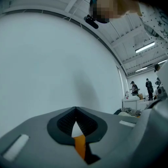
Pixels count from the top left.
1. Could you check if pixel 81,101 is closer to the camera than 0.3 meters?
no
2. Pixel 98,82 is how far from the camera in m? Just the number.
0.605
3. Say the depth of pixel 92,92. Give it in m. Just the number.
0.494
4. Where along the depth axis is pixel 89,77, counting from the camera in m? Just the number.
0.513
